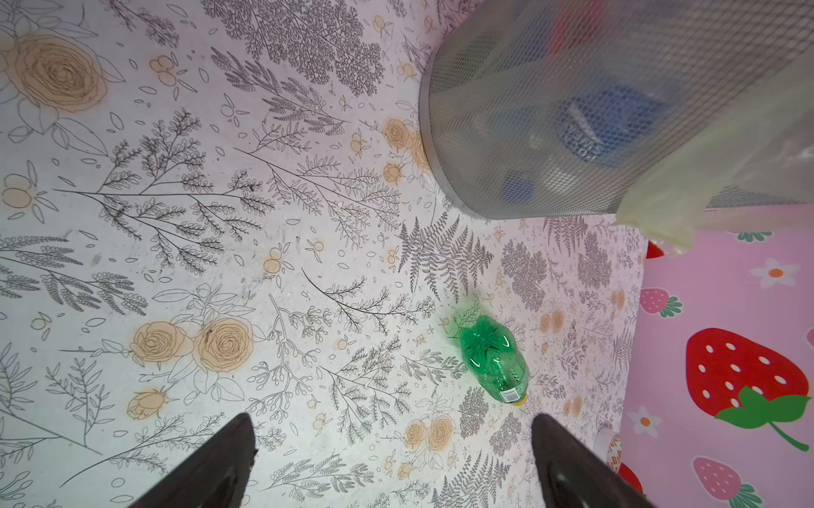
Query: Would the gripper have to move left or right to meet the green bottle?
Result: right
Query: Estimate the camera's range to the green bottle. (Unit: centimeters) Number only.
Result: 30.0
